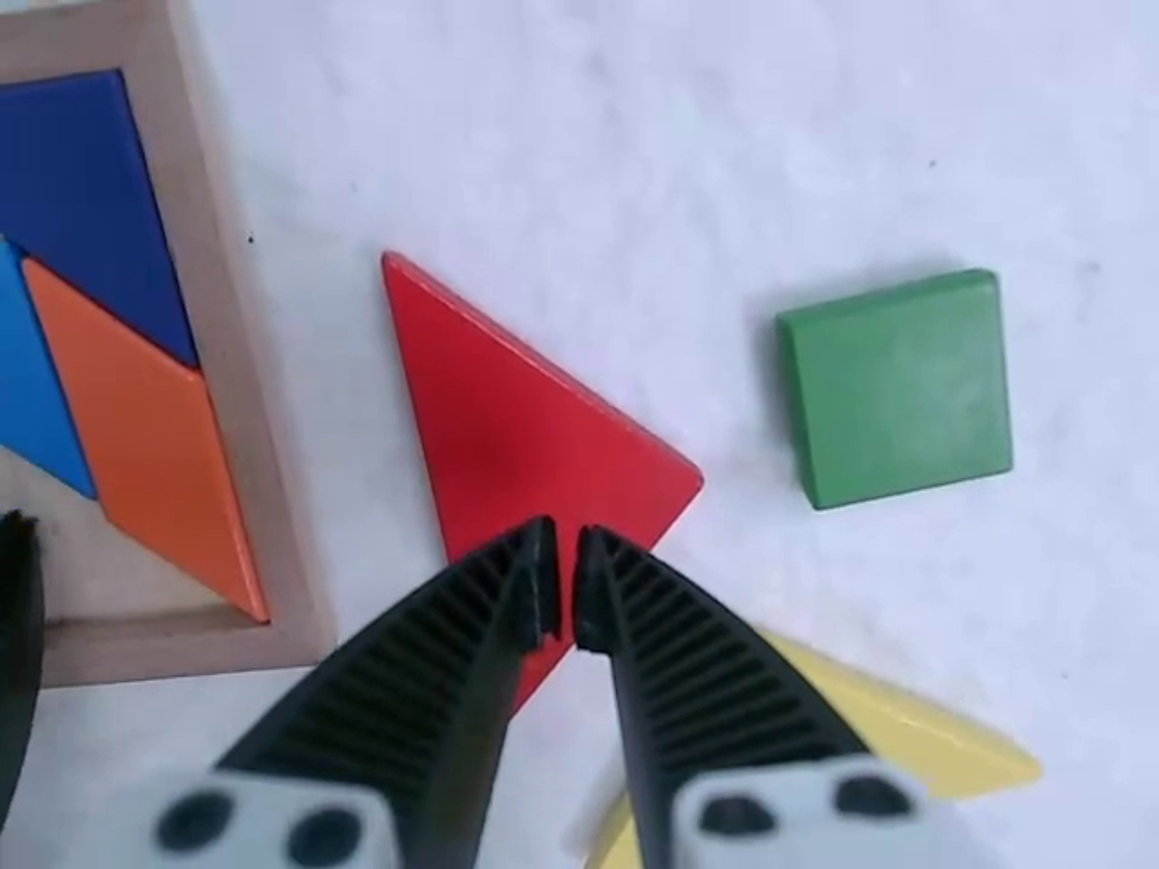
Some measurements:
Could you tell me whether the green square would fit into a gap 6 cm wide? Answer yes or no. Yes.
